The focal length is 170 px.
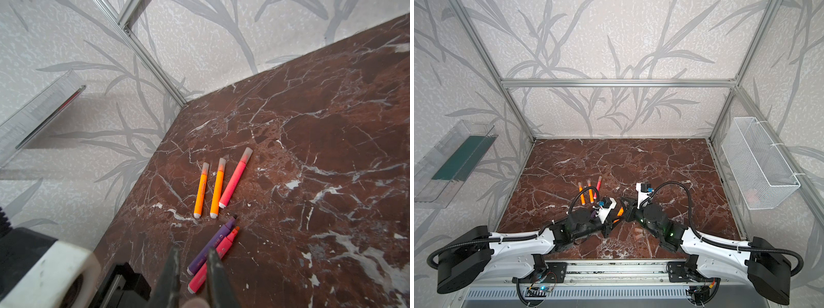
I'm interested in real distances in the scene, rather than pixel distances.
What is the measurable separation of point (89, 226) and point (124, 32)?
709 millimetres

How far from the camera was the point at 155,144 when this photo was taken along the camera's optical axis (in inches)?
30.78

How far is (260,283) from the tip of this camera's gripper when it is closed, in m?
0.200

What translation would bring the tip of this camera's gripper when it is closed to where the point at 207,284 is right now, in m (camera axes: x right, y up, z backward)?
(0.010, 0.002, 0.024)

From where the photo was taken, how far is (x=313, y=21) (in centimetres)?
46.1

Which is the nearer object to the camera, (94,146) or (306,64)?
(306,64)

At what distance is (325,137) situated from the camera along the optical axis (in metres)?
0.311

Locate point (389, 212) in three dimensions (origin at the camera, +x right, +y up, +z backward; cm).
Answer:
(20.5, -6.2, -21.2)

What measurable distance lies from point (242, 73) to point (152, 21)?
1.228 feet

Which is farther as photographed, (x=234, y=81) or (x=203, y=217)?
(x=234, y=81)

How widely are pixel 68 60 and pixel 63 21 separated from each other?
121 mm

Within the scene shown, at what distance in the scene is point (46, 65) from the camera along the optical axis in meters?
0.515

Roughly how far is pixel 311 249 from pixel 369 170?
124mm

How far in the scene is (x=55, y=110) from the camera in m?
0.447

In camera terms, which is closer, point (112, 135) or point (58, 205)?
point (58, 205)

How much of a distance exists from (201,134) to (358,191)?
403 mm

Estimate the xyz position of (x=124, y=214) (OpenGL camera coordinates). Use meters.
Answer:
(-0.273, -0.190, -0.559)

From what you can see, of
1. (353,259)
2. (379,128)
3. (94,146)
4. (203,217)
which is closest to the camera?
(353,259)

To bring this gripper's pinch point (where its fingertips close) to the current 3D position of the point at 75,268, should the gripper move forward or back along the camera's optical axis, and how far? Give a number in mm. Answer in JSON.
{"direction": "back", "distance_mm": 18}

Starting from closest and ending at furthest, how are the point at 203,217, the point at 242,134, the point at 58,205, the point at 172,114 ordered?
1. the point at 203,217
2. the point at 242,134
3. the point at 58,205
4. the point at 172,114

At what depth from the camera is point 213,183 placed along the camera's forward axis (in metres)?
0.401

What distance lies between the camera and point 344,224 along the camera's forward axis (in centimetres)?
22.7

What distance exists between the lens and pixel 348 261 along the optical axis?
0.675ft

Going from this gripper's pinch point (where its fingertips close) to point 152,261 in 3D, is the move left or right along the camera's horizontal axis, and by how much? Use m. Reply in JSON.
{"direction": "left", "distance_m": 0.107}

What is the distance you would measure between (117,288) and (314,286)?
0.213 meters

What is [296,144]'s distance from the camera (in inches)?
13.24

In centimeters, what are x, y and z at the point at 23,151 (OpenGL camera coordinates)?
(-54.6, 0.6, -47.1)
